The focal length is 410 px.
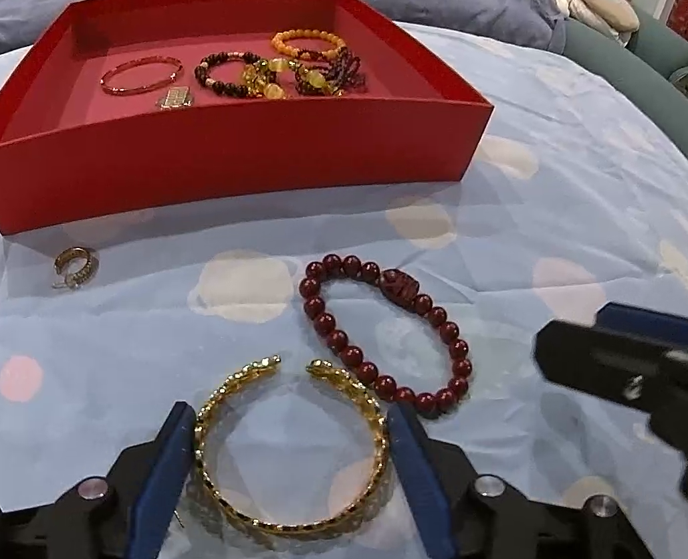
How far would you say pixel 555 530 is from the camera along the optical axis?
65mm

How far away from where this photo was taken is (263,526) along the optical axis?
0.329ft

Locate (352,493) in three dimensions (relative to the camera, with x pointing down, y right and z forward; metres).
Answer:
(0.065, 0.004, 0.114)

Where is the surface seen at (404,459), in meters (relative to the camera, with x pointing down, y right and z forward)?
(0.047, 0.017, 0.101)

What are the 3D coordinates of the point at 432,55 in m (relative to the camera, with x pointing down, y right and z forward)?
(-0.133, 0.057, 0.216)

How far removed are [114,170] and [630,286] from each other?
0.893ft

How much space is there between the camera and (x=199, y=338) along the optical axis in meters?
0.134

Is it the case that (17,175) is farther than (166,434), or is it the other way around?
(17,175)

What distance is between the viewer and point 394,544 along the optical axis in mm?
106

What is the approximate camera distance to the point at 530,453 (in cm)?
13.1

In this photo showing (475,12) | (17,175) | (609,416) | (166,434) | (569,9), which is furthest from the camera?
(569,9)

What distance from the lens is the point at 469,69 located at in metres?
0.346

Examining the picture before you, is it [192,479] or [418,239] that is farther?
[418,239]

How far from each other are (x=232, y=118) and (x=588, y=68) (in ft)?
4.021

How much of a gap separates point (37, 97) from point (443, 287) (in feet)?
0.820

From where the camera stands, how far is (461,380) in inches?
5.53

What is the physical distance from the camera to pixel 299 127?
160 mm

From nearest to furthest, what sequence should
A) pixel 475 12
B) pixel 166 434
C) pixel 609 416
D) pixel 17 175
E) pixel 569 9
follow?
1. pixel 166 434
2. pixel 17 175
3. pixel 609 416
4. pixel 475 12
5. pixel 569 9

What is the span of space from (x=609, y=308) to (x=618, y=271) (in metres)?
0.092

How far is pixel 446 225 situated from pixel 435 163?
0.034 m

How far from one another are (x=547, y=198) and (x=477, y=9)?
91.0 cm

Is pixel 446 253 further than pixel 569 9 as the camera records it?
No

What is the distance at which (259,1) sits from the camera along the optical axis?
0.298 m
